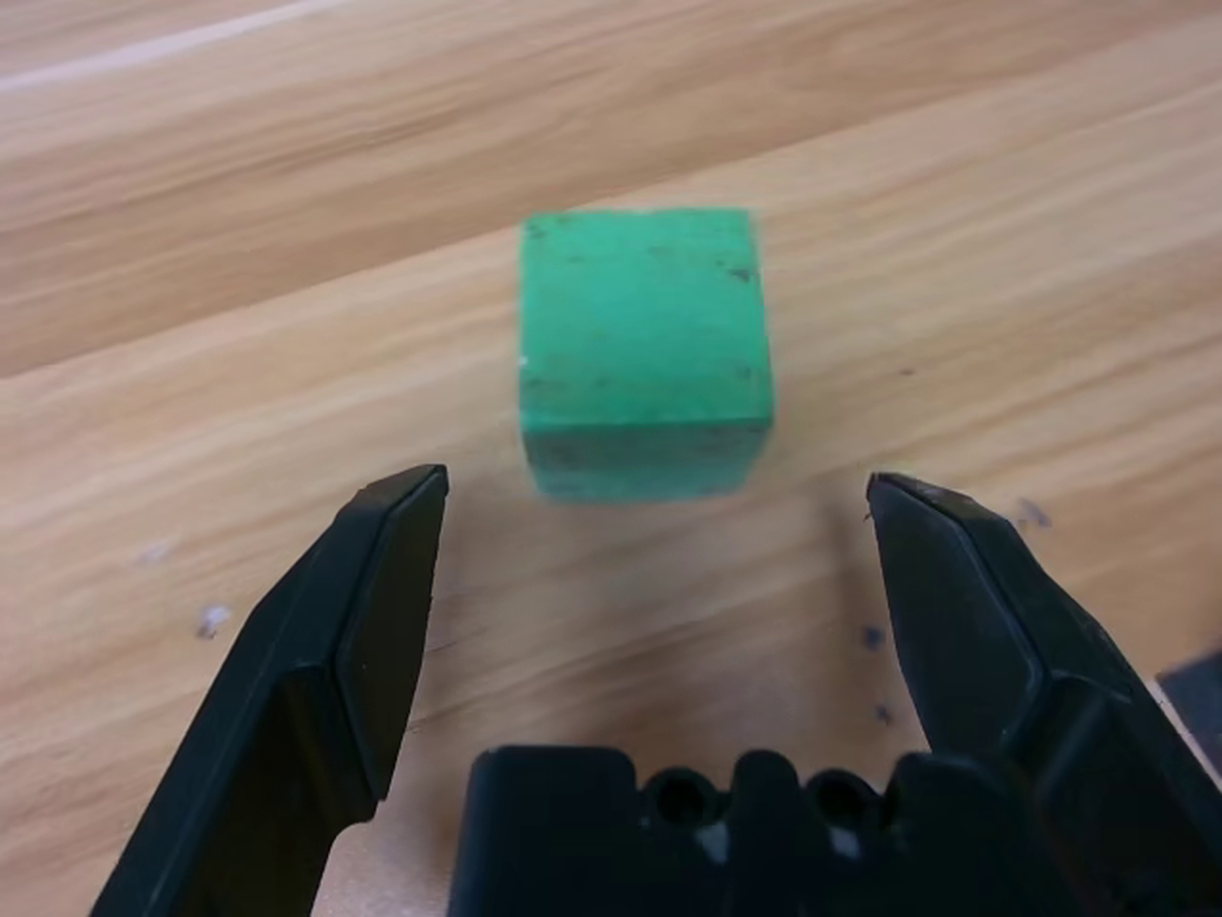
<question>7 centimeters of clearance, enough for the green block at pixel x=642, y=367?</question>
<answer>Yep</answer>
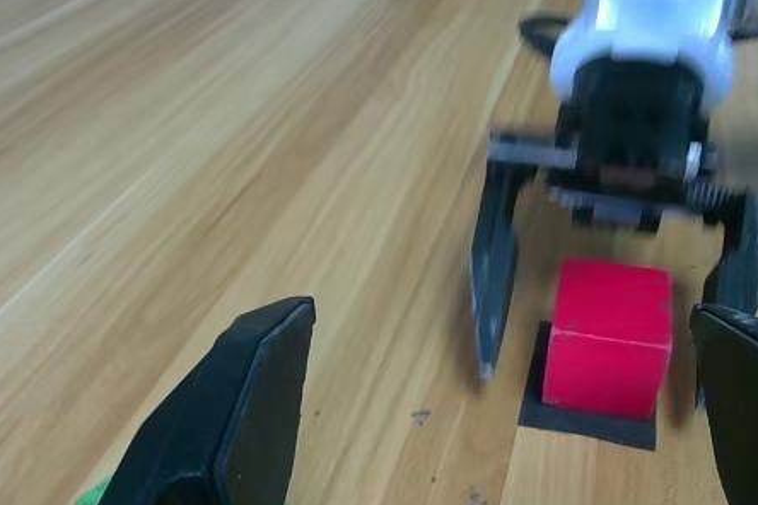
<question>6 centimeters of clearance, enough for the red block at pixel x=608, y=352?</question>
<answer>Yep</answer>
